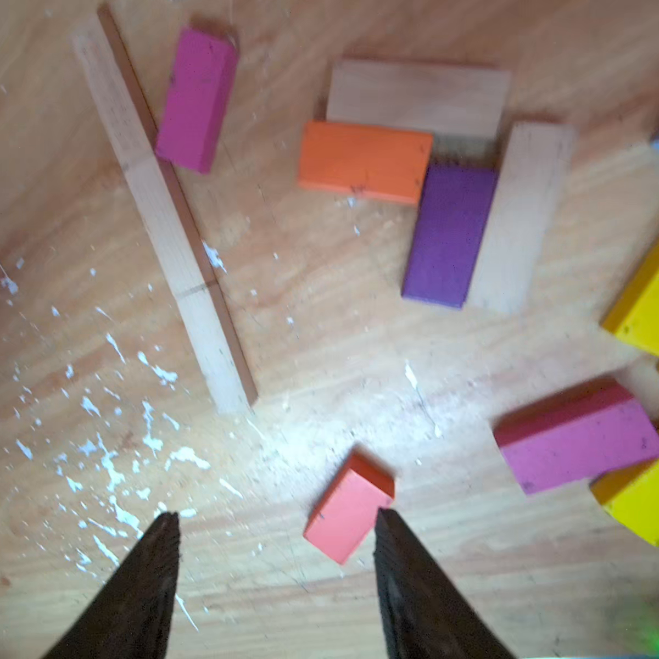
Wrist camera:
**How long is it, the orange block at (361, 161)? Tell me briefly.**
Looks like 6.0cm.

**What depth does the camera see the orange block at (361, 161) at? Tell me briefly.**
It's 17.8cm away.

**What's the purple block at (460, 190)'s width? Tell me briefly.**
Close to 3.0cm.

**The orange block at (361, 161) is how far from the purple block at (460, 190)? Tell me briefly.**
Estimated: 4.7cm.

